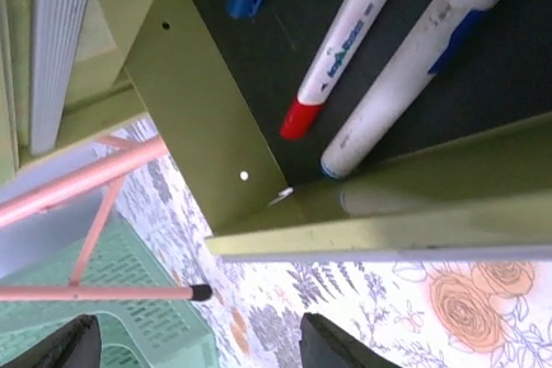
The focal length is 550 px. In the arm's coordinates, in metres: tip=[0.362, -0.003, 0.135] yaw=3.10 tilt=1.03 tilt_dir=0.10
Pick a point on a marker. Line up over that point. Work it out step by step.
Marker: at (370, 125)
Going straight down, the gripper lands at: (363, 231)
Offset right in the picture ~ -0.041 m
Offset up in the picture ~ -0.012 m (measured parallel to the ground, though from here the point appears above the landing spot)
Picture right, in the arm's axes = (cos(yaw), sin(yaw)) = (cos(3.10), sin(3.10)) = (-0.999, 0.042)
Picture up, in the arm's axes = (-sin(yaw), cos(yaw)) = (-0.042, -0.999)
Move = offset right * picture right + offset up * picture up = -0.041 * (-0.999, 0.042) + (-0.012) * (-0.042, -0.999) = (0.041, 0.010) m
Target = tip + move = (0.362, -0.003) + (0.041, 0.010) = (0.403, 0.007) m
Distance to move = sqrt(0.041**2 + 0.010**2) = 0.042 m
Lined up before moving (within 0.02 m)? 0.042 >= 0.02, so no
